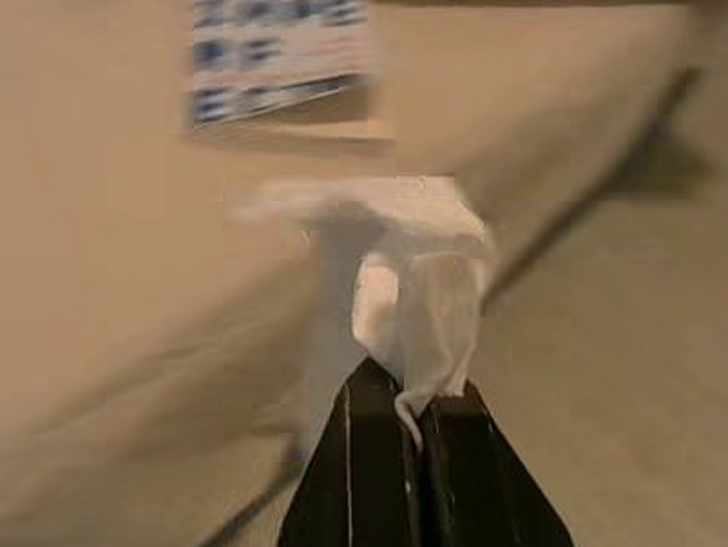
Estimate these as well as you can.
Operator: Which is at a greater distance from the camera, the point at 404,95 or the point at 439,473?
Robot: The point at 404,95
Operator: Which is at a greater distance from the camera, the point at 236,285 or the point at 437,357?
Robot: The point at 236,285
Operator: Which is at a greater distance from the camera, the point at 603,357 or the point at 192,51?
Robot: The point at 603,357
Operator: Give me the range from the camera to the point at 667,419. Round it. Write numbers in words.
Robot: Eighty-six centimetres
